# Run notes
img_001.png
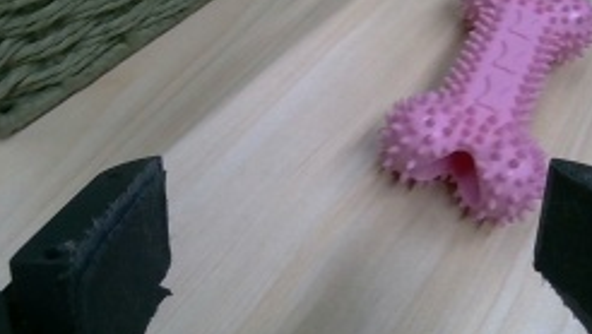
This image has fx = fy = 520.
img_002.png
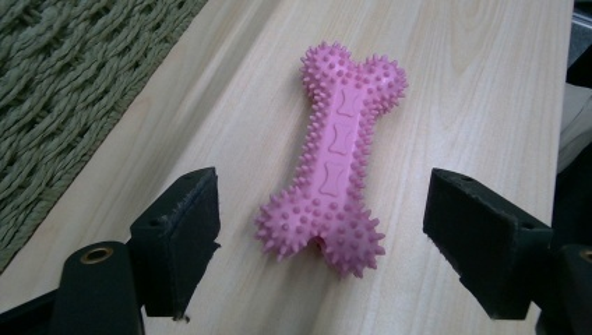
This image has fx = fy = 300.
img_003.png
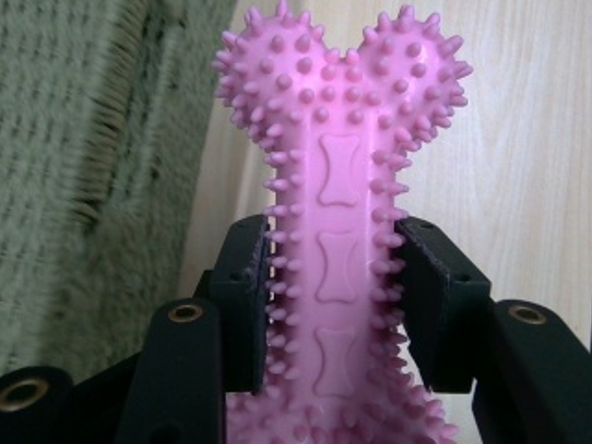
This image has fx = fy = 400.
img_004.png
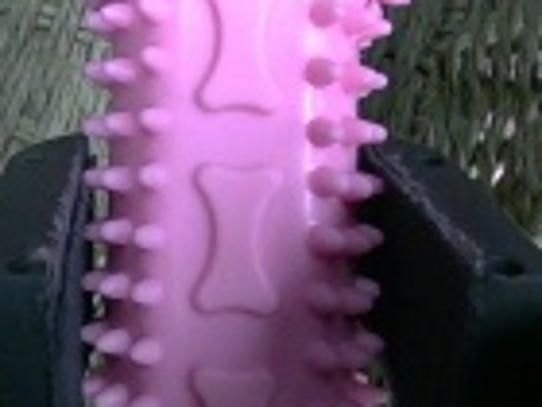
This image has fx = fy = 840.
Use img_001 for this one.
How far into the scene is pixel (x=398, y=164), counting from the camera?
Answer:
0.179m.
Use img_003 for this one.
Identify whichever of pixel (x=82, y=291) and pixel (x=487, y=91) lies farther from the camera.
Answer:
Pixel (x=487, y=91).
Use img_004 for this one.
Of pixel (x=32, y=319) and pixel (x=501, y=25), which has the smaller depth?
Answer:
Pixel (x=32, y=319).
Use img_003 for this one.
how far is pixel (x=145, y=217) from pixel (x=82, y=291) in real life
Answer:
0.047m.
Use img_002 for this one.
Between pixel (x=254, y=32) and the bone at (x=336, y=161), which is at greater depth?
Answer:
Pixel (x=254, y=32).
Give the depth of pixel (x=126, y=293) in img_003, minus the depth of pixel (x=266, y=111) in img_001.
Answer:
-0.039m.
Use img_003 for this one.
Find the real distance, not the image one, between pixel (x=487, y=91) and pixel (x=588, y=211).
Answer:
0.095m.
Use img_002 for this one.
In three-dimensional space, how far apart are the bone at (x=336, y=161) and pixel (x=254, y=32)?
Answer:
0.110m.
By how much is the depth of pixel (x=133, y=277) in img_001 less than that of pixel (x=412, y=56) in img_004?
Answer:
0.121m.
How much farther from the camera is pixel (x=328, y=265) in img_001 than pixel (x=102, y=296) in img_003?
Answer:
0.032m.
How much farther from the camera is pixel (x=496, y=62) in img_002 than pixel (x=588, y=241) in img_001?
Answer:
0.117m.
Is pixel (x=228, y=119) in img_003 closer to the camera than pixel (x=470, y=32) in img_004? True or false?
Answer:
False.
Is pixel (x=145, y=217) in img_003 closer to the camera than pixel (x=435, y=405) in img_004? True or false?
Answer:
False.
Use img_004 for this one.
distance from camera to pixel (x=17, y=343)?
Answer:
0.071m.
